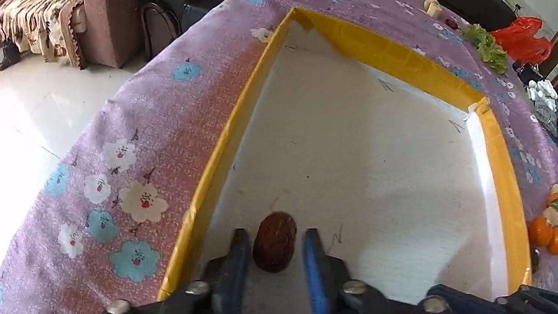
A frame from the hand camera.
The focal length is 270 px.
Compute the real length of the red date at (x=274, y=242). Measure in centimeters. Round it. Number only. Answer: 3
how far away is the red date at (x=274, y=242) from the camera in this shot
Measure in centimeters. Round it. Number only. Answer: 13
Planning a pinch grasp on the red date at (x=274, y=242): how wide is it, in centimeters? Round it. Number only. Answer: 2
